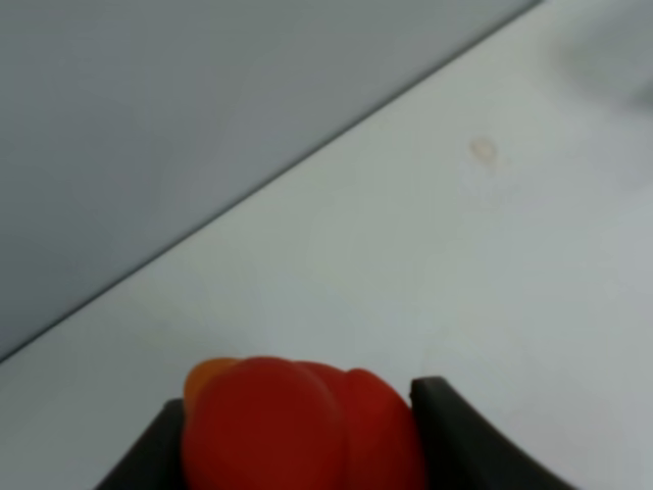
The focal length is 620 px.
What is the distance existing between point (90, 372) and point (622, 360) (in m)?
0.17

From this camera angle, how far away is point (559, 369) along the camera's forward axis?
0.618 ft

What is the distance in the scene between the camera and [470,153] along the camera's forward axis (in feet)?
0.71

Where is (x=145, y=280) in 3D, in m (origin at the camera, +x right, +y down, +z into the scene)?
(-0.061, 0.013, 0.211)

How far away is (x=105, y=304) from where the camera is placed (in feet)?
0.69

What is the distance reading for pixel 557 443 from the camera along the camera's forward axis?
18.2 cm

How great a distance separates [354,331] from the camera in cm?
20.0

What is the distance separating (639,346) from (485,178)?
0.233 ft

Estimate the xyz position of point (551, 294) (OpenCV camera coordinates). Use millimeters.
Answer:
(71, 17, 196)

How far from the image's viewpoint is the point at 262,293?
8.14 inches

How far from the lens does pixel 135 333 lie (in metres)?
0.21

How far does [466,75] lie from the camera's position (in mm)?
227

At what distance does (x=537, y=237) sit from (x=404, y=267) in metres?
0.04

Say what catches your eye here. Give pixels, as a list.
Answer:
- red duck toy (296, 429)

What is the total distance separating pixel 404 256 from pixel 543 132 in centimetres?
6.7
